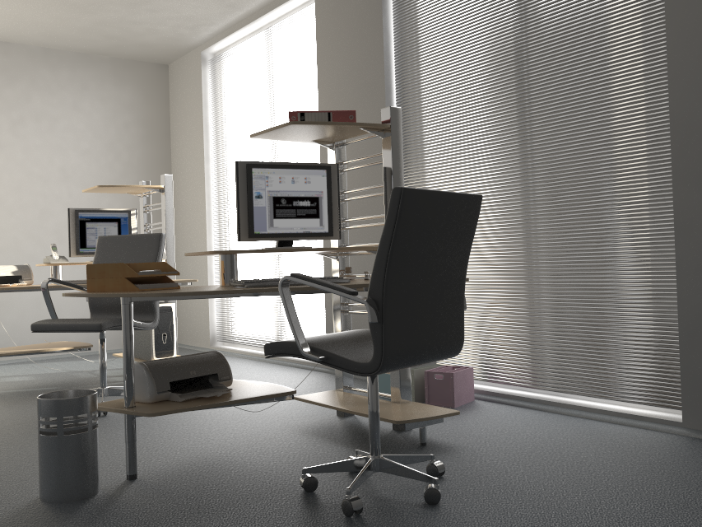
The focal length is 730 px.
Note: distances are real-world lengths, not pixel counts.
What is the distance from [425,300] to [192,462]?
1.32 m

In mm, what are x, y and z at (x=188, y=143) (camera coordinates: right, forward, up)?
(-1644, 7399, 1215)

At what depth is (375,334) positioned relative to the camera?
7.58 feet

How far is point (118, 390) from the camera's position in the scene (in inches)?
173

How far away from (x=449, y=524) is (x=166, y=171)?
617 centimetres

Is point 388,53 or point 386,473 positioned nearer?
point 386,473

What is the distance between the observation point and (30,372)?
240 inches

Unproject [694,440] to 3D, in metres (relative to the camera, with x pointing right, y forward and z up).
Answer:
(1.48, 3.14, -0.76)

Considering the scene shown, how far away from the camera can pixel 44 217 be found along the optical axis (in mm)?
6999

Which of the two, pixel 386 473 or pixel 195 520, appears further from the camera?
pixel 386 473

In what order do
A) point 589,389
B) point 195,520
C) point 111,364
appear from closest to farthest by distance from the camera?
point 195,520, point 589,389, point 111,364

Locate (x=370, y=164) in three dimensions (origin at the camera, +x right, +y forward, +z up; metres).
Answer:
(0.10, 3.68, 0.50)

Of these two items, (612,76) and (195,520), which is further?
(612,76)

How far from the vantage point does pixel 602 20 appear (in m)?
3.60

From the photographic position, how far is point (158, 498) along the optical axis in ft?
8.62

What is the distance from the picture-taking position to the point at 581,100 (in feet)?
12.2

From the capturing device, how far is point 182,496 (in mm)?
2646

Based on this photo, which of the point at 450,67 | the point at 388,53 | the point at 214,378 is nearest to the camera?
the point at 214,378

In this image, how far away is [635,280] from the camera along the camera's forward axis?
3.50 metres

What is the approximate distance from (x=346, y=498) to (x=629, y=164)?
217cm

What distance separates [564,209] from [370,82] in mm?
1810

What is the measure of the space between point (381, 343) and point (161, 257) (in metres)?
2.64

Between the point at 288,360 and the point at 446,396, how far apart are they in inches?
85.7
